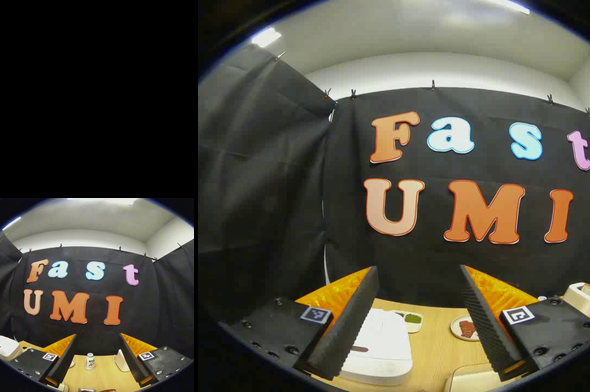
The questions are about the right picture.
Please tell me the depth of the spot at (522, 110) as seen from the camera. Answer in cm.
66.5 centimetres
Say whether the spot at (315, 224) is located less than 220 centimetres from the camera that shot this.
yep
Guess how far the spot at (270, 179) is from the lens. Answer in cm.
66.3 centimetres
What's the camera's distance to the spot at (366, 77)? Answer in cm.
108.1 centimetres
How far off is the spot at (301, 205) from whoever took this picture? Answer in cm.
86.3 centimetres
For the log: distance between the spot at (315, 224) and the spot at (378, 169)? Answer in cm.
52.4 centimetres
